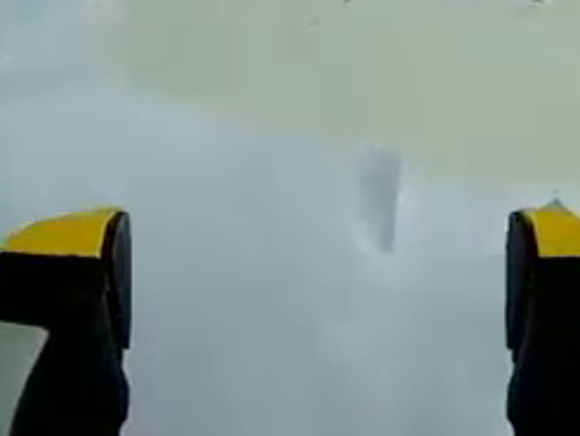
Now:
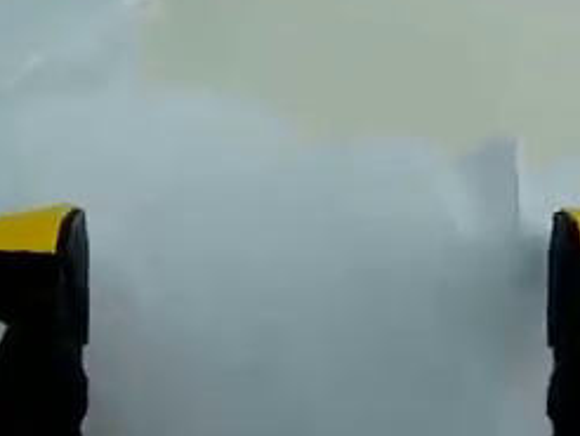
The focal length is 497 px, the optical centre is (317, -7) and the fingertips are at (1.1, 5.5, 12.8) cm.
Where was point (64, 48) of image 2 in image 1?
[28, 46]
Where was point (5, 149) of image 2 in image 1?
out of view
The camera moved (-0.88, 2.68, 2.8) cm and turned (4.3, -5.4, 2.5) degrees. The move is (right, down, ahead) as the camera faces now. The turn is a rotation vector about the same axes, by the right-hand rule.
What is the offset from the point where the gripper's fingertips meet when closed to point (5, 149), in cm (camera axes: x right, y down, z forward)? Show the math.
In image 1: out of view, so can't triangulate
Depth: about 15.0 cm
Right of the camera: about -11.4 cm
Down from the camera: about 5.7 cm
Offset = (right, down, depth) - fingertips = (-11.4, 5.7, 15.0) - (1.1, 5.5, 12.8) = (-12.5, 0.2, 2.2) cm
Would the fingertips close on that exact spot? no
